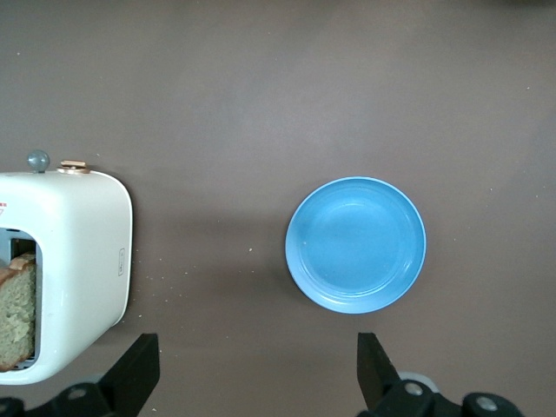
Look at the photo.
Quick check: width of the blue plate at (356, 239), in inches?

approx. 8 inches

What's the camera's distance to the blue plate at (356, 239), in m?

approx. 0.49 meters

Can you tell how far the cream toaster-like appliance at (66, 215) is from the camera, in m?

approx. 0.34 meters

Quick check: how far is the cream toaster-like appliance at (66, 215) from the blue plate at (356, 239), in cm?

approx. 37 centimeters

